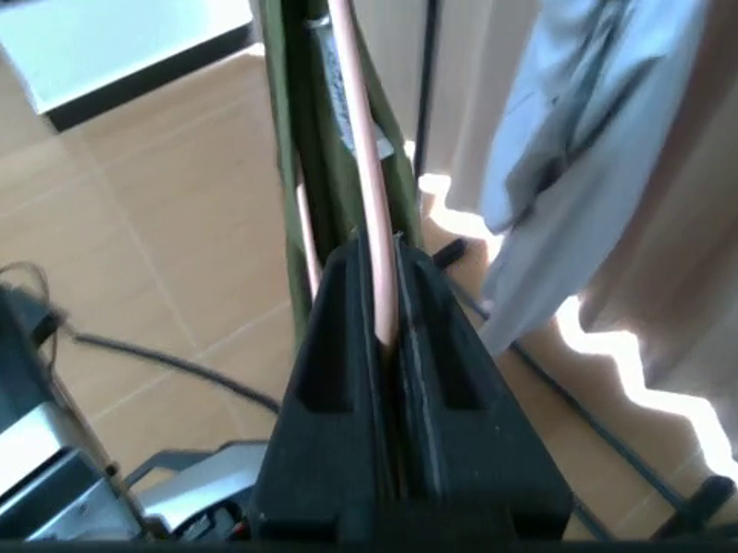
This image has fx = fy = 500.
### What is the distance between the camera and the spot at pixel (226, 25)?
[A] 3.6 m
[B] 1.8 m
[C] 7.3 m
[D] 0.9 m
[B]

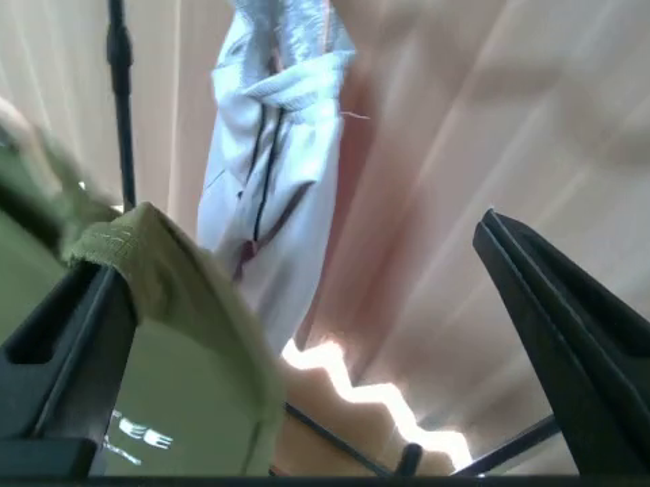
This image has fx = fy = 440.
### What is the distance between the camera and the spot at pixel (73, 102)?
[A] 1.6 m
[B] 0.6 m
[C] 1.0 m
[D] 0.3 m
[C]

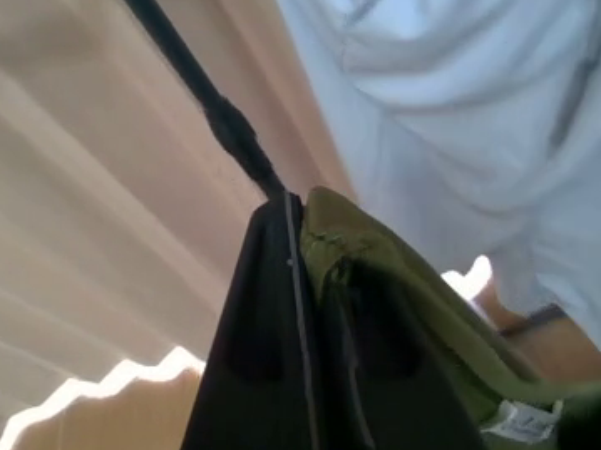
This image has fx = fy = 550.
### What is the distance between the camera and the spot at pixel (559, 74)? A rough figure will do.
0.4 m

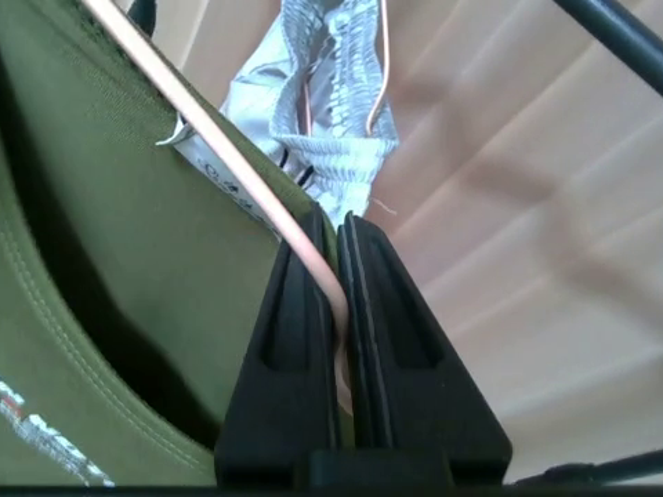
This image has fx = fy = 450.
### What is the distance between the camera and the spot at pixel (594, 280)?
[A] 0.6 m
[B] 1.0 m
[C] 2.6 m
[D] 1.6 m
[A]

